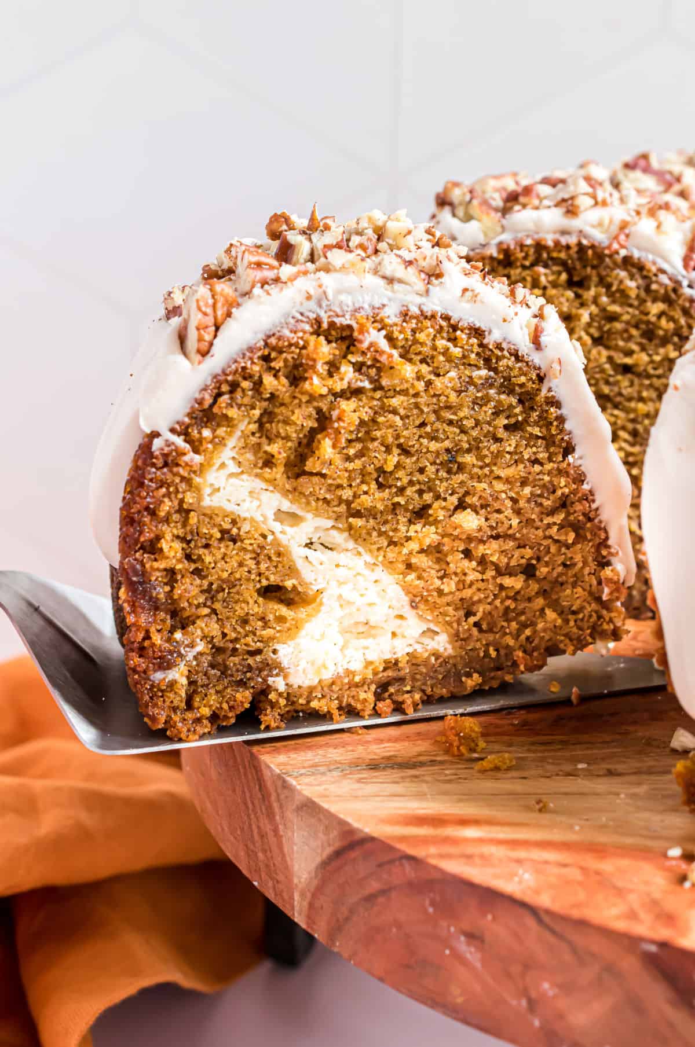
Measure the width of the pumpkin bundt cake @ (355, 481) from the image. Give it in inches.
3.4

Give me the range from the camera to the dark wooden stand leg @ (285, 937). Give it in inches.
13.5

Looking at this photo, what's the depth of the pumpkin bundt cake @ (355, 481)? Give it in inches.
11.4

